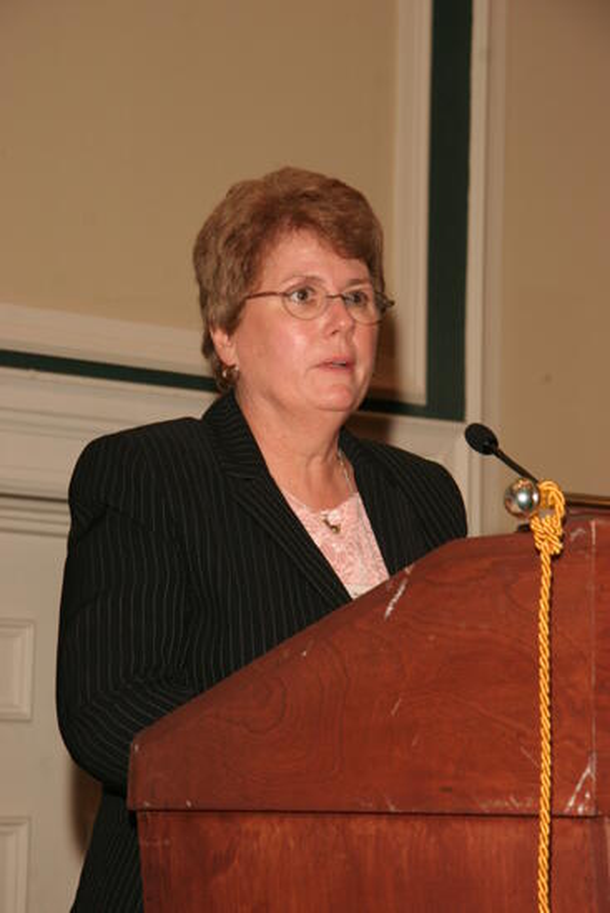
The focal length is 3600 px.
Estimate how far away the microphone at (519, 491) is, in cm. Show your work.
Edges: (472, 422), (529, 517)
Real size across the view: about 8.4 cm
Size in pixels = sqrt((529 - 472)^2 + (517 - 422)^2) = 111 px
Distance = focal length * real size / size in pixels = 3600 * 8.4 / 111 = 272.4 cm
